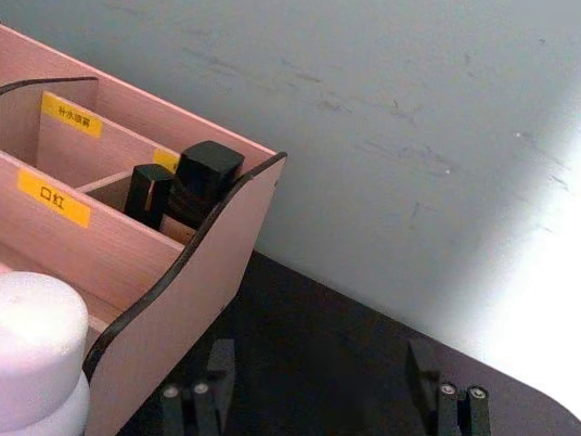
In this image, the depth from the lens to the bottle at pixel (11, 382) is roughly 0.10 metres.
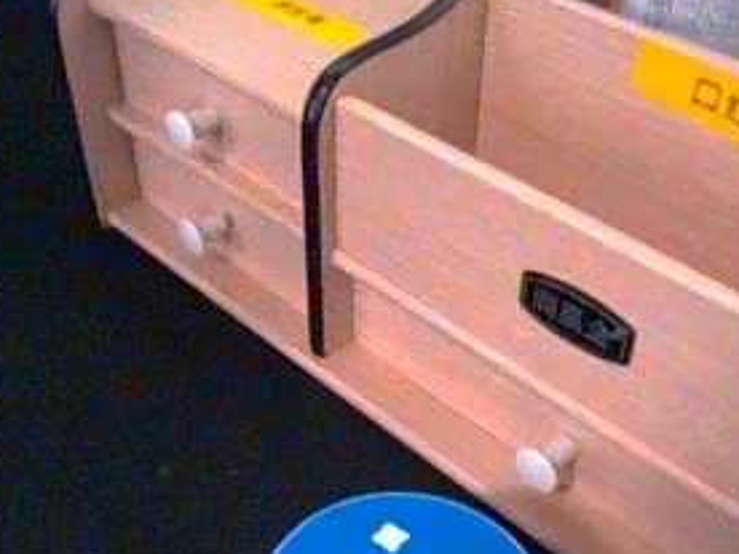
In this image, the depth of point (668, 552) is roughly 0.25 metres.
